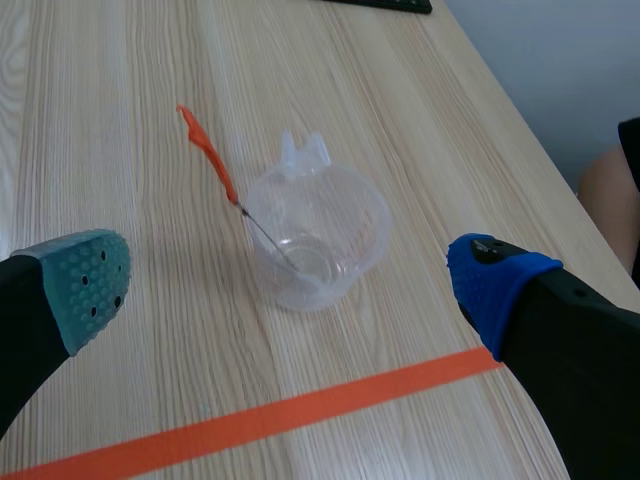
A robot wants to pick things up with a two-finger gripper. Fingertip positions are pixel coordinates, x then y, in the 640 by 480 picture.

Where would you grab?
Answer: [[230, 180], [308, 221]]

